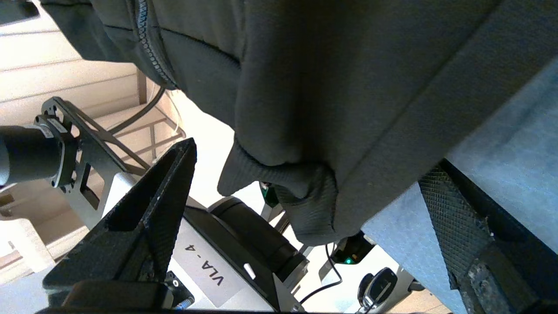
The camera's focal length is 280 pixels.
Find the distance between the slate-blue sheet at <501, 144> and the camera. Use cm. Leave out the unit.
10.4
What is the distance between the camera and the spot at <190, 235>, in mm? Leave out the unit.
350
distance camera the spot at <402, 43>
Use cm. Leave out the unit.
8.8
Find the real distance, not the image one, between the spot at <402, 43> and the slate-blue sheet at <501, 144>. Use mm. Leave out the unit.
56
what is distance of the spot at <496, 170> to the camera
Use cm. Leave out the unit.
10.9
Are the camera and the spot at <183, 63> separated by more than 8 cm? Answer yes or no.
yes
